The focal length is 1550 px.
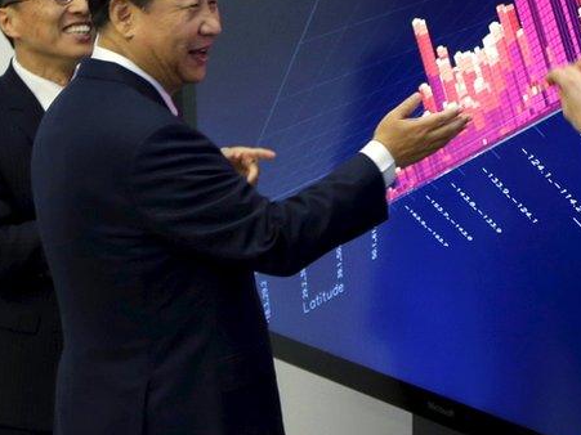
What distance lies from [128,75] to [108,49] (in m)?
0.07

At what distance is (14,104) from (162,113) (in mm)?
701

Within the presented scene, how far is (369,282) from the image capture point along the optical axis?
133 inches

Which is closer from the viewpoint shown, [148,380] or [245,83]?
[148,380]

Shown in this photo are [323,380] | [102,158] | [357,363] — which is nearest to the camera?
[102,158]

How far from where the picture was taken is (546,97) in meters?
2.81

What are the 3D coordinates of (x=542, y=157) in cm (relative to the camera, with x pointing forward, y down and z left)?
(283, -11, -46)

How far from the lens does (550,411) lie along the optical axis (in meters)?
2.86

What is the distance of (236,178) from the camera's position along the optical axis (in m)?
2.56

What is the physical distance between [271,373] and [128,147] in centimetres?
50

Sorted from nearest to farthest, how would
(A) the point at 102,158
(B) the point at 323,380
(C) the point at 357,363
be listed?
1. (A) the point at 102,158
2. (C) the point at 357,363
3. (B) the point at 323,380

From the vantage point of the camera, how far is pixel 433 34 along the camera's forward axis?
9.97ft

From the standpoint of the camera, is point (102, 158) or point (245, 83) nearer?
point (102, 158)

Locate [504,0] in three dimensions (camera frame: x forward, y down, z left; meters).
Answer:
(2.85, -0.40, -0.39)

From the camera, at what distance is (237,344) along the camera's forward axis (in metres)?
2.65

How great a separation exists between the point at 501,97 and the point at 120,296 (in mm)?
823

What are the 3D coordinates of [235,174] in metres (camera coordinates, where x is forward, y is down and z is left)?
(2.56, -0.07, 0.09)

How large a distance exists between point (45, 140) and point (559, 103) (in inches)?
35.7

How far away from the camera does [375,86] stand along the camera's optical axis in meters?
3.24

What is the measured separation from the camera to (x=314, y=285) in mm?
3569

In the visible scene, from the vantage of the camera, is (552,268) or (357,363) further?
(357,363)

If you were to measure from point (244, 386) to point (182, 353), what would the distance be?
13 centimetres

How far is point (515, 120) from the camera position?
2.88m
